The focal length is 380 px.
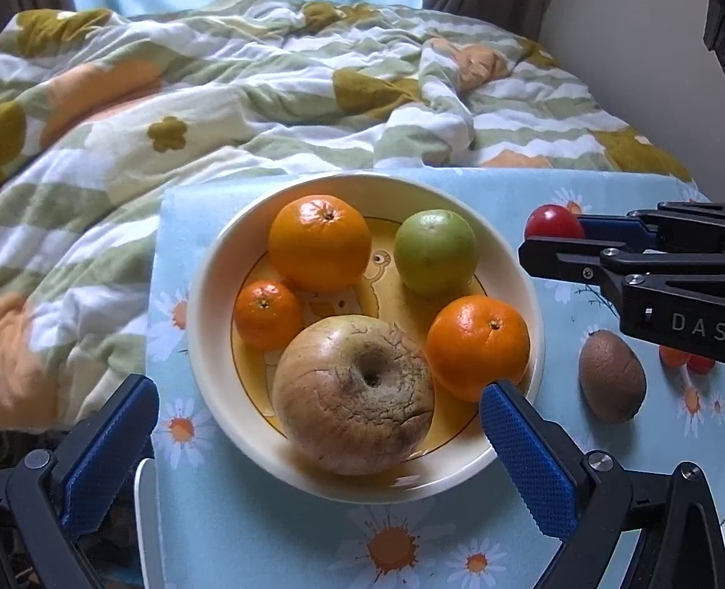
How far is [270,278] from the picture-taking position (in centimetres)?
22.5

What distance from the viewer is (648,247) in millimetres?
143

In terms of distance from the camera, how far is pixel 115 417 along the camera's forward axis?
0.080 m

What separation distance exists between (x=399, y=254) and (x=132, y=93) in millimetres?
653

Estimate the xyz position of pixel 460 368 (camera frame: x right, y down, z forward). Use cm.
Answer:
(4.8, 3.6, 17.7)

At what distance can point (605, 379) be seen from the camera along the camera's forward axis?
20.2cm

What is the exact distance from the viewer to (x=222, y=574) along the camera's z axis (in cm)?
14.6

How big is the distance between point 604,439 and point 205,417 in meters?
0.255

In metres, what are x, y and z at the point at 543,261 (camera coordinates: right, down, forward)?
(0.081, -0.013, 0.156)

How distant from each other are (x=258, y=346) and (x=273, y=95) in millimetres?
534

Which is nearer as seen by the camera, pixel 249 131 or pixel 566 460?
pixel 566 460

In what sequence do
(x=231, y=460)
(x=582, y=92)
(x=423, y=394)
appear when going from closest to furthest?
1. (x=423, y=394)
2. (x=231, y=460)
3. (x=582, y=92)

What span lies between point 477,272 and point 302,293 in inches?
4.50

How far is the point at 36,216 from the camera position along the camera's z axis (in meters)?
0.397

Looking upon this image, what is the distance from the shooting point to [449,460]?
0.567 ft

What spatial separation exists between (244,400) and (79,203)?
47.0 cm

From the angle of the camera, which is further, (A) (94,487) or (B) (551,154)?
(B) (551,154)

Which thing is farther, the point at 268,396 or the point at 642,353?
the point at 642,353

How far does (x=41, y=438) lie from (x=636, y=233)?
0.863 meters

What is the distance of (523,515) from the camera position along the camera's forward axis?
182mm

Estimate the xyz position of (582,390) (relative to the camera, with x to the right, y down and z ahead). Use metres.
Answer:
(0.154, 0.068, 0.226)

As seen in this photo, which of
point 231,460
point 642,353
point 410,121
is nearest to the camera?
point 231,460

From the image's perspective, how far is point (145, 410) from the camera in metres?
0.095
